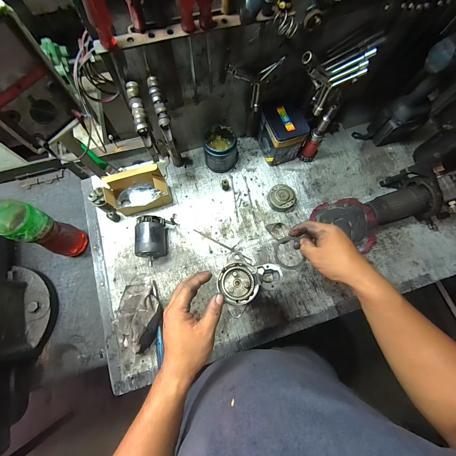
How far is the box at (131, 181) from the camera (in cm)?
58.7
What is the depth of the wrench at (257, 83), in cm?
49.4
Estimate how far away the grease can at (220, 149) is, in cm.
62.9
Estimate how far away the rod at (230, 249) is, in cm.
60.7
